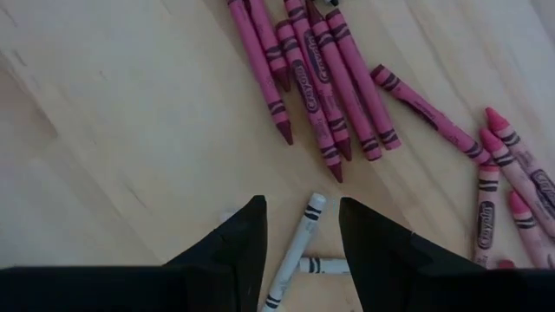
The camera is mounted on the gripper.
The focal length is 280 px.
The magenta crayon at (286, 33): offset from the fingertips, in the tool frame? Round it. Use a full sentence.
The gripper should go 1 centimeter to the left, 6 centimeters up and 6 centimeters forward.
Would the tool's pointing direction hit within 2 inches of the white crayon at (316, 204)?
Yes.
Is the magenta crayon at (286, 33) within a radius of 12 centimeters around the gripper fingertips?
Yes.
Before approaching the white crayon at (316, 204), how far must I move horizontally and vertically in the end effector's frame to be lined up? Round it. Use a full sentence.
It's 1 centimeter right and 3 centimeters down in the gripper's frame.
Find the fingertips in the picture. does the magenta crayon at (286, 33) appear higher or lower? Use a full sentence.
In the picture, the magenta crayon at (286, 33) appears higher than the fingertips.
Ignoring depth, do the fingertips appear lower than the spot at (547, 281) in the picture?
No.
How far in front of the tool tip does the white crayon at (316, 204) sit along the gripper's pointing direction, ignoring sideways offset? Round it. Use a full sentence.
To be level with the white crayon at (316, 204), the gripper must still advance 5 centimeters.
